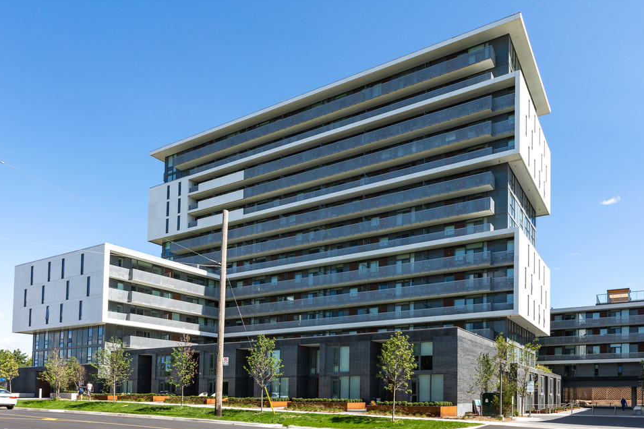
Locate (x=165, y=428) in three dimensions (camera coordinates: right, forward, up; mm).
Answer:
(-6665, 26304, -9129)

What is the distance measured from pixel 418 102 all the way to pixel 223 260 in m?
35.0

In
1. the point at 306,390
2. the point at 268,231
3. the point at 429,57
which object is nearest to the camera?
the point at 306,390

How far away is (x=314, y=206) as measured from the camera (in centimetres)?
7316

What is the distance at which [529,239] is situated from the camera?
66847mm

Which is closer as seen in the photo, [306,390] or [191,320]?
[306,390]

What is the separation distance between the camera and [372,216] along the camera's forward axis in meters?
68.0

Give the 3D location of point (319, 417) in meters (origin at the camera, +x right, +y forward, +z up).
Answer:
(-0.15, 35.00, -11.57)

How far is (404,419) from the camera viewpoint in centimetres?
3376

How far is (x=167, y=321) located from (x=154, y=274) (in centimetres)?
570

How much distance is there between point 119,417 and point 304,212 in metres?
41.2

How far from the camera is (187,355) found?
4934 centimetres

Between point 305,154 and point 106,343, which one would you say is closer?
point 106,343

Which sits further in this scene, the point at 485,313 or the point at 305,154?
the point at 305,154

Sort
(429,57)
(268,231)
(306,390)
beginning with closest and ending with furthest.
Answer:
1. (306,390)
2. (429,57)
3. (268,231)

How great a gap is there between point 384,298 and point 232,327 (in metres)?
23.4

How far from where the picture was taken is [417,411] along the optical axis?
38840mm

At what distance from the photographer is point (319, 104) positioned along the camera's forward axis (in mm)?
73680

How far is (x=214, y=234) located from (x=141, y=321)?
1611 centimetres

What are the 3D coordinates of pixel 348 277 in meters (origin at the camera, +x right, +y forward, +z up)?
(2.89, 66.92, -6.90)

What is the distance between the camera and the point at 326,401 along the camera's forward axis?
4263 centimetres

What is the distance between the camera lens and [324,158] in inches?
2820

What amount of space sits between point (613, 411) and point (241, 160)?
173 feet
